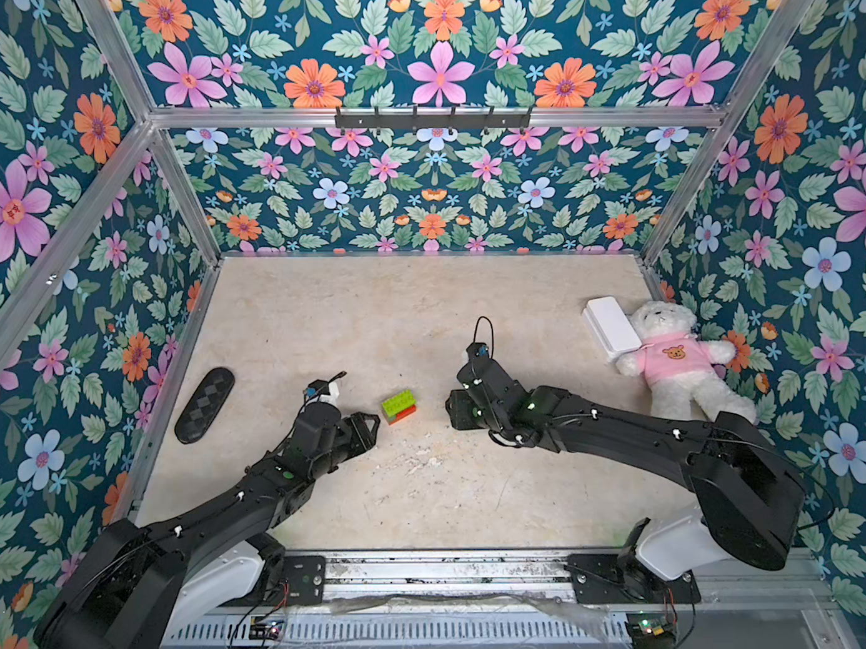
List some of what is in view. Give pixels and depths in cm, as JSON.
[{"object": "white rectangular box", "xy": [609, 323], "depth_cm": 103.4}, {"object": "black oval remote pad", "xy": [217, 385], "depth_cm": 95.1}]
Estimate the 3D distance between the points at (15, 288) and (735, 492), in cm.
92.0
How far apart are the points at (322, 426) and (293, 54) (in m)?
0.676
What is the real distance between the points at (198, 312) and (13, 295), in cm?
52.9
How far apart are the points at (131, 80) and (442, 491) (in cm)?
97.2
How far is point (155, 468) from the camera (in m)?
0.880
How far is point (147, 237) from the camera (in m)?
0.989
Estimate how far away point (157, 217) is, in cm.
102.6
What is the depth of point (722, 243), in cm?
99.7
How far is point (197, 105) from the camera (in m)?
0.936
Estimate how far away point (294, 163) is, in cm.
105.4
